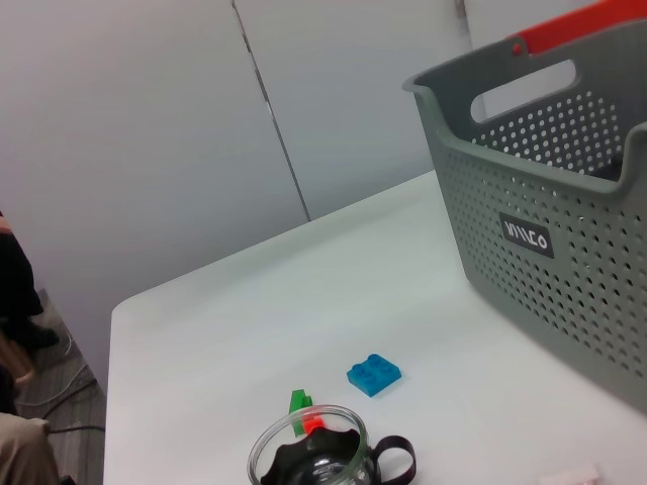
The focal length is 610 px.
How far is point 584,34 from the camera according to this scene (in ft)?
1.854

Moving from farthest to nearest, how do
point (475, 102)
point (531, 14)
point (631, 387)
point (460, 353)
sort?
point (475, 102) → point (531, 14) → point (460, 353) → point (631, 387)

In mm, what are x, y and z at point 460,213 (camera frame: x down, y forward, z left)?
(-27, 511, -109)

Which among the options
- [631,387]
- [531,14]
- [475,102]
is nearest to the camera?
[631,387]

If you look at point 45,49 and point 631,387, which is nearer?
point 631,387

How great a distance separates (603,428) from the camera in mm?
387

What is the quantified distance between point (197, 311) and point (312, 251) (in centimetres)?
16.2

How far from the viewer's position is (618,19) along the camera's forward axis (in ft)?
1.842

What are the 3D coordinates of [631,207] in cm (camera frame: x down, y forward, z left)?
(-1.9, 30.3, -14.8)

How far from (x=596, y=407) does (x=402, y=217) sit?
41.5 centimetres

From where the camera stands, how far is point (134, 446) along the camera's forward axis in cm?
52.9

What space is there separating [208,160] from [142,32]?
0.603 ft

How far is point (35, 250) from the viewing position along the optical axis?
2.850 feet

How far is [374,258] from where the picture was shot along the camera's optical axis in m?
0.704

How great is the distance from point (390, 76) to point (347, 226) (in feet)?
0.765

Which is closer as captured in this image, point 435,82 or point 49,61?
point 435,82

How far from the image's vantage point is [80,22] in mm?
769

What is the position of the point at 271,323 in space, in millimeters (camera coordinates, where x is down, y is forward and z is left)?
(82, 642, 61)

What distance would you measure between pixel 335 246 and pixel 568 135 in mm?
303

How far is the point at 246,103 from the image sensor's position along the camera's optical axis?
84.9 cm

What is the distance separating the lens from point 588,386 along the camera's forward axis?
42.2 cm

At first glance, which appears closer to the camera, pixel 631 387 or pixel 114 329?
pixel 631 387

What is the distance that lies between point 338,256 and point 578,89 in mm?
319
